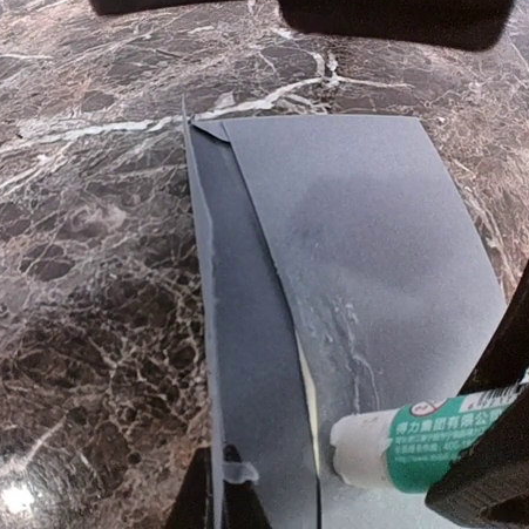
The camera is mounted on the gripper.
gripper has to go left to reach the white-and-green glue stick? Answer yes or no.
No
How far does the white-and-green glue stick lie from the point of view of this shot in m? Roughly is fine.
0.07 meters
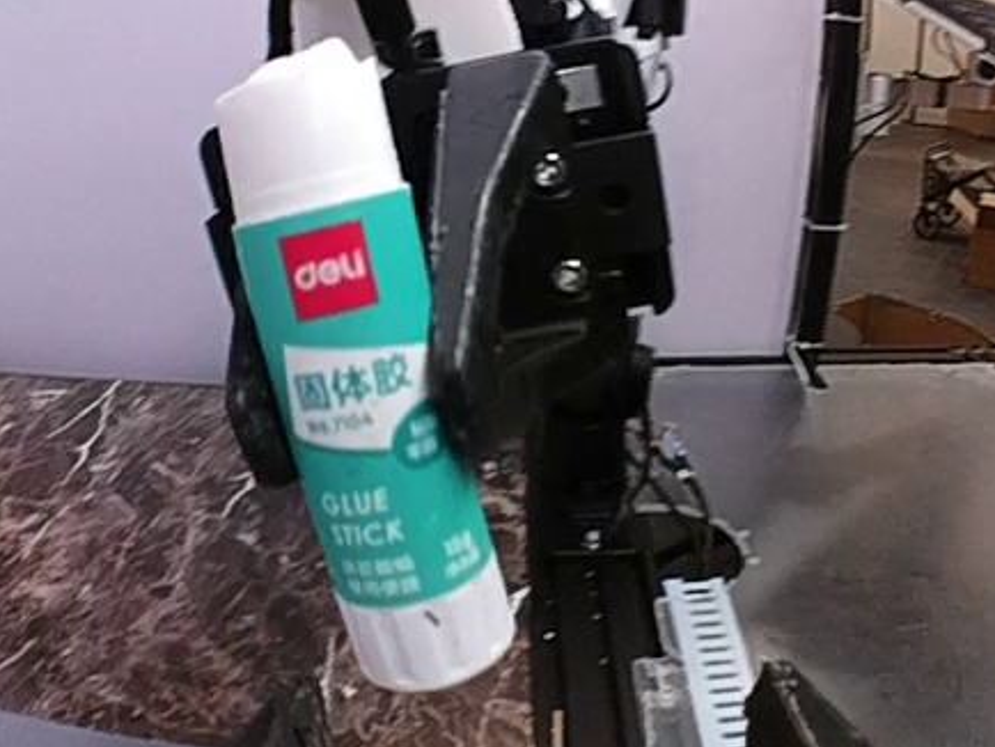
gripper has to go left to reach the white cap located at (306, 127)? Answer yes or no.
Yes
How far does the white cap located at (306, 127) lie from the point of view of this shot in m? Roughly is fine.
0.09 meters
